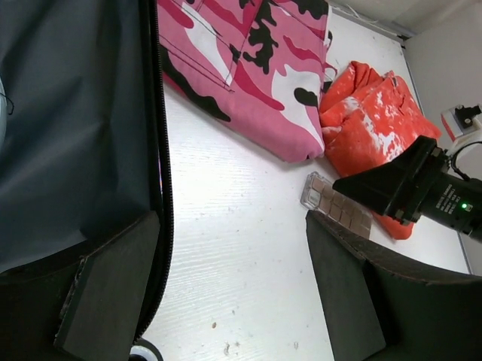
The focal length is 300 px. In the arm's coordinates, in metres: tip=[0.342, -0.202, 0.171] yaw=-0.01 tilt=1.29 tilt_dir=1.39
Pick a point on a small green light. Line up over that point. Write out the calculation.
Small green light: at (464, 205)
Where the gripper would land: (149, 252)
Error right in the picture ~ 0.287 m
Error up in the picture ~ 0.049 m
Picture right, in the arm's axes = (cos(yaw), sin(yaw)) = (cos(-0.01), sin(-0.01)) = (1.000, -0.010)
Picture up, in the arm's axes = (-sin(yaw), cos(yaw)) = (0.010, 1.000)
Move = error right * picture right + error up * picture up = 0.287 * (1.000, -0.010) + 0.049 * (0.010, 1.000) = (0.287, 0.046) m
New position = tip + move = (0.342, -0.202) + (0.287, 0.046) = (0.629, -0.156) m
Distance to move = sqrt(0.287**2 + 0.046**2) = 0.291 m
Lined up before moving (within 0.02 m)? 0.291 >= 0.02, so no
